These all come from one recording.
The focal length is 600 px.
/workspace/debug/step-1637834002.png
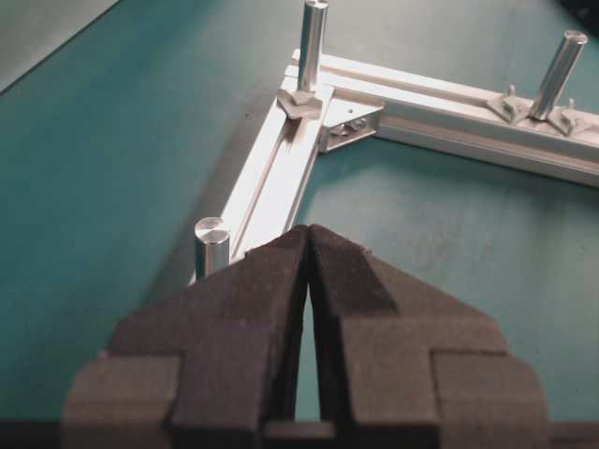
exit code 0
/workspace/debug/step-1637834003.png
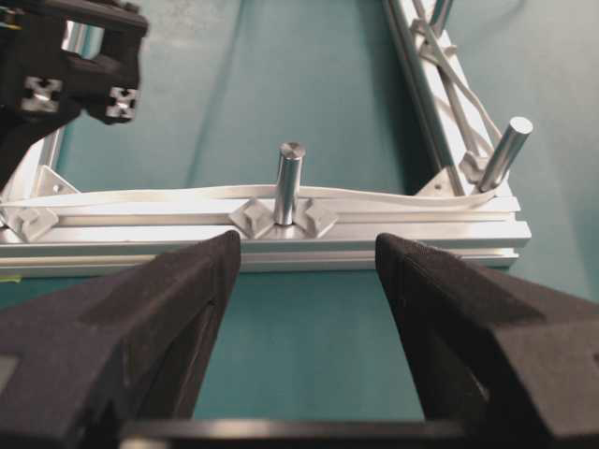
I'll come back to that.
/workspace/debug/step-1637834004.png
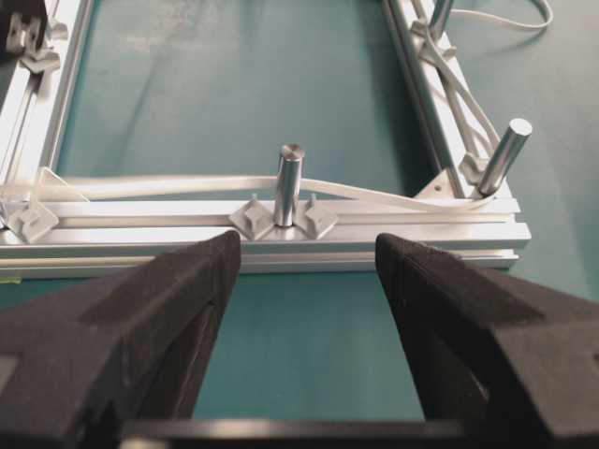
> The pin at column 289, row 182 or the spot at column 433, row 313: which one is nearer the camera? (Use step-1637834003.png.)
The spot at column 433, row 313.
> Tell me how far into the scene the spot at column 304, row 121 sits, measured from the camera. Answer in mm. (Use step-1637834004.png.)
About 408 millimetres.
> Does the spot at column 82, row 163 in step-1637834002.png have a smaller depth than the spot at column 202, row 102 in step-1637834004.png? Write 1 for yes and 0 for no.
1
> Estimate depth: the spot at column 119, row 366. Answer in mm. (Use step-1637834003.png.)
About 85 millimetres.
